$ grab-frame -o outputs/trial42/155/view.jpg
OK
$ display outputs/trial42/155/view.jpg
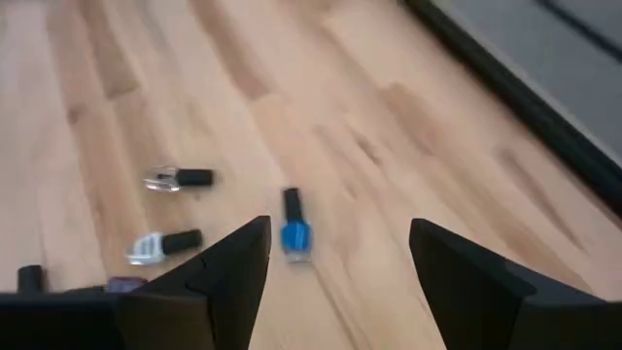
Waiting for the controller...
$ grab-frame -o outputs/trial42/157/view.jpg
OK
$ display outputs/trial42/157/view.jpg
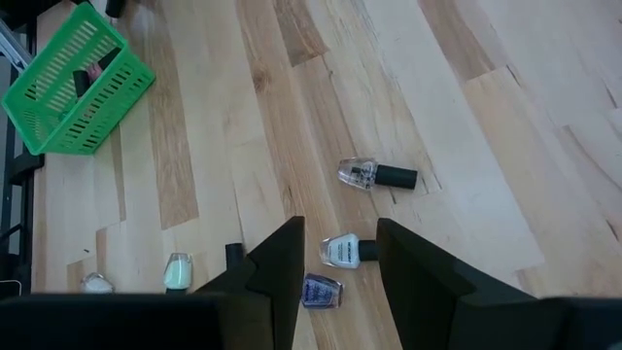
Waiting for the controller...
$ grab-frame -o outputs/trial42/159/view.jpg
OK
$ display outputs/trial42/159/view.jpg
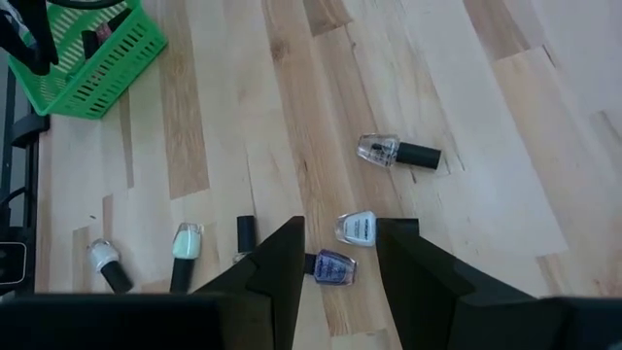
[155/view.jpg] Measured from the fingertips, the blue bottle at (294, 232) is 15.1 cm away.
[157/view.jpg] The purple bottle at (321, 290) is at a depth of 24.2 cm.
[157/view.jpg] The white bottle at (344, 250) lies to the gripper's right.
